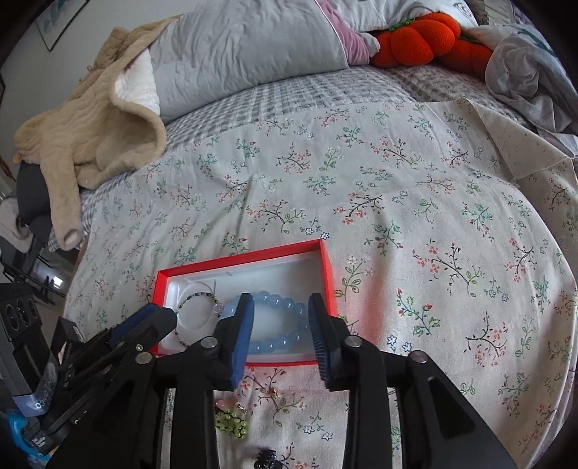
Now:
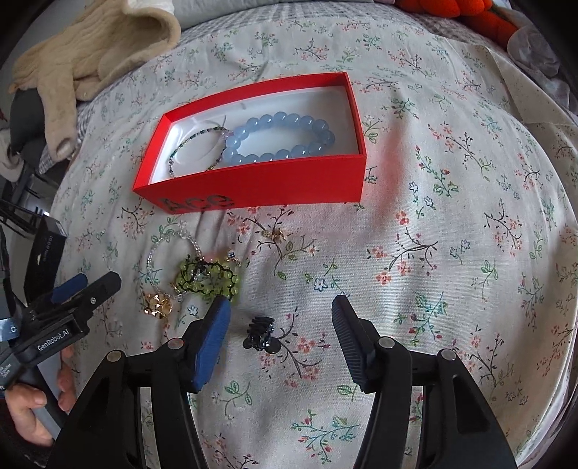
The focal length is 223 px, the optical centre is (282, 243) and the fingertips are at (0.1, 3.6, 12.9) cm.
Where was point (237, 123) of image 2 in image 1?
[226, 295]
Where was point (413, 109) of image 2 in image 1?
[397, 236]
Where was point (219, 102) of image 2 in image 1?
[206, 267]
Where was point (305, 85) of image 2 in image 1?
[283, 254]
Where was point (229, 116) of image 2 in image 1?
[218, 282]
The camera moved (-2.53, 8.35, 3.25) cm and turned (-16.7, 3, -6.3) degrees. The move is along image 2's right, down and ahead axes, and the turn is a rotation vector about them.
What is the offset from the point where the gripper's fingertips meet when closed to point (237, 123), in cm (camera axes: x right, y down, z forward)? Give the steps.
In image 1: (226, 295)
Lens distortion: too large to triangulate
Depth ≈ 16.7 cm
Right of the camera ≈ -3.8 cm
Down from the camera ≈ -10.2 cm
From the fingertips = (right, down, depth) − fingertips = (-3.8, -10.2, 16.7) − (0.1, 3.6, 12.9) = (-3.9, -13.8, 3.8) cm
Between the fingers? no
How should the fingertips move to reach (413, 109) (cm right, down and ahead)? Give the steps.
In image 1: (397, 236)
Lens distortion: too large to triangulate
Depth ≈ 16.7 cm
Right of the camera ≈ 13.4 cm
Down from the camera ≈ -13.7 cm
From the fingertips = (right, down, depth) − fingertips = (13.4, -13.7, 16.7) − (0.1, 3.6, 12.9) = (13.3, -17.3, 3.8) cm
Between the fingers? no
